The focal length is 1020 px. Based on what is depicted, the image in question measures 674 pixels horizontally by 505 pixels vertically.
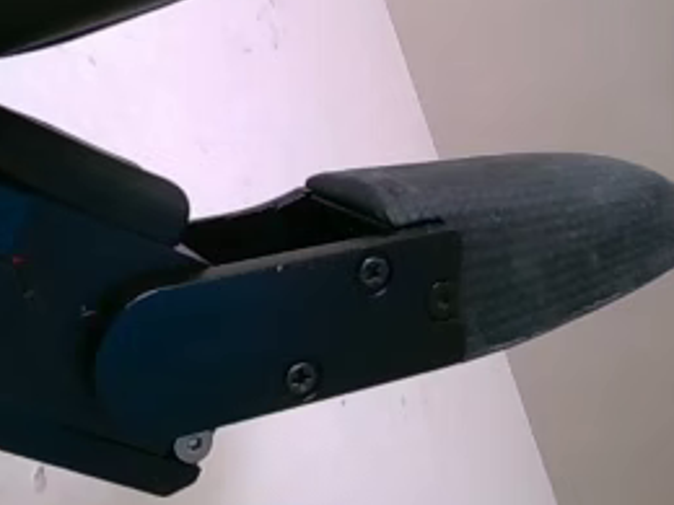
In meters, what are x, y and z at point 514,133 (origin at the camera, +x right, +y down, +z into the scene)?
(0.092, -0.063, 0.542)

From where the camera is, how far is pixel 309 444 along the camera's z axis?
0.363m

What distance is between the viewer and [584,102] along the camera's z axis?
52.6 cm

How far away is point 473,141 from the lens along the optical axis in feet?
1.802

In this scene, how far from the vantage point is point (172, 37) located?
305mm

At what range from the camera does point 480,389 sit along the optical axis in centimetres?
57.0

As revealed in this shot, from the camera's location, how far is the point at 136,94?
0.280m

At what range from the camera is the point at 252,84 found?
0.354 meters

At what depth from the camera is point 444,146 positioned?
55.4cm

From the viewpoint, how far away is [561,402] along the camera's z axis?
0.635 meters
